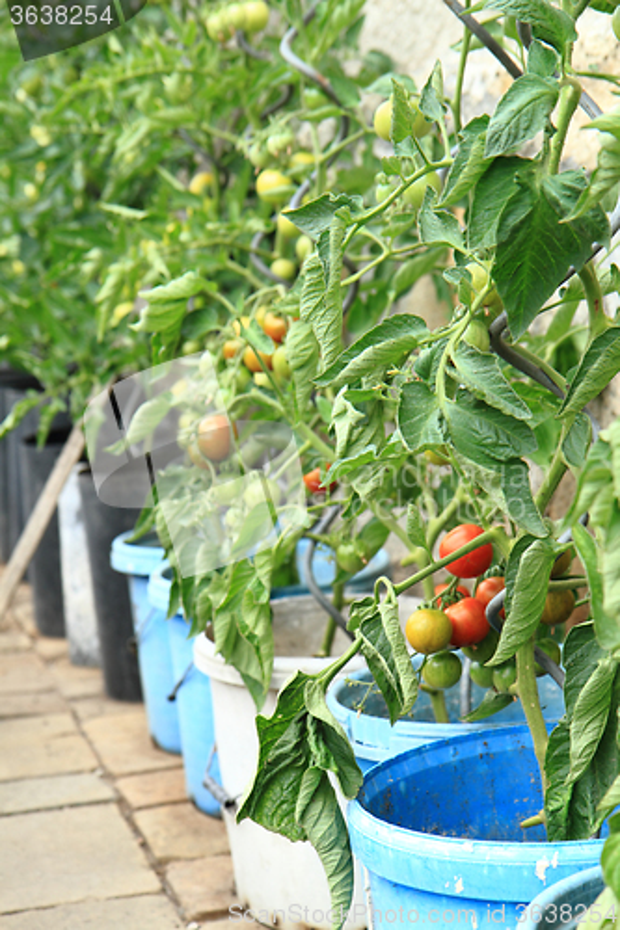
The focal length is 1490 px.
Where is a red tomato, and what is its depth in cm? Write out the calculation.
Pixel: (471, 558)
Endpoints: (455, 527), (477, 575)
Span in pixels = sqrt((477 - 455)^2 + (575 - 527)^2) = 53 px
True span ≈ 4.4 cm
Depth = focal length * true span / span in pixels = 1490 * 4.4 / 53 = 123.7 cm
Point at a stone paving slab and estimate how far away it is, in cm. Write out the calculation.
Pixel: (127, 743)
Endpoints: (86, 720), (175, 767)
Span in pixels = sqrt((175 - 86)^2 + (767 - 720)^2) = 101 px
True span ≈ 13.6 cm
Depth = focal length * true span / span in pixels = 1490 * 13.6 / 101 = 200.6 cm
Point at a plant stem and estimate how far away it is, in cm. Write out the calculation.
Pixel: (533, 705)
Endpoints: (524, 646), (544, 791)
Span in pixels = sqrt((544 - 524)^2 + (791 - 646)^2) = 146 px
True span ≈ 11.4 cm
Depth = focal length * true span / span in pixels = 1490 * 11.4 / 146 = 116.3 cm
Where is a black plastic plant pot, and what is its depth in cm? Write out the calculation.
Pixel: (110, 592)
Endpoints: (88, 469), (125, 700)
Span in pixels = sqrt((125 - 88)^2 + (700 - 469)^2) = 234 px
True span ≈ 33.9 cm
Depth = focal length * true span / span in pixels = 1490 * 33.9 / 234 = 215.9 cm
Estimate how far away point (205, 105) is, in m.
1.911
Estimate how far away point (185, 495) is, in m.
1.475
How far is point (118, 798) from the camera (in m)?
1.821
